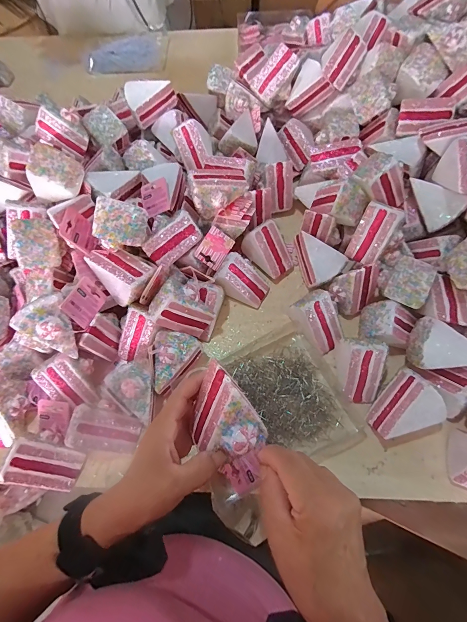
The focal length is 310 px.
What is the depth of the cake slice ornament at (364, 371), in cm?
43.2
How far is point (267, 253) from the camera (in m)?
0.493
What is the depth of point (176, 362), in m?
0.423
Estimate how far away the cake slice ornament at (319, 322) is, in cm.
46.8
